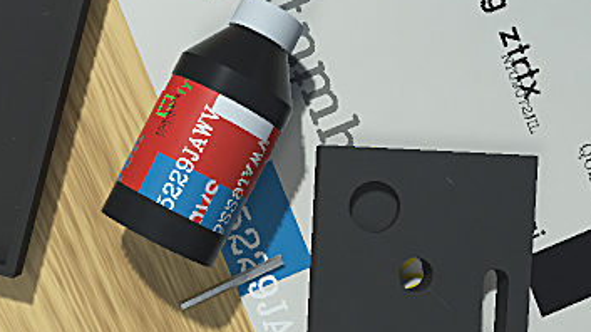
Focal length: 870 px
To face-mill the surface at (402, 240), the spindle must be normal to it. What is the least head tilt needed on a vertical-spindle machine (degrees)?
0 deg.
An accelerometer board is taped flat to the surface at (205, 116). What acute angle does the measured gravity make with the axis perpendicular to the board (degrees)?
11 deg.
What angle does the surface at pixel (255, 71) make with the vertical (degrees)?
56 deg.
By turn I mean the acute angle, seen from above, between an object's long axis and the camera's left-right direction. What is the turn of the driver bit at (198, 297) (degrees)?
25 deg.
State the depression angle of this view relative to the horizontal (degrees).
83 deg.
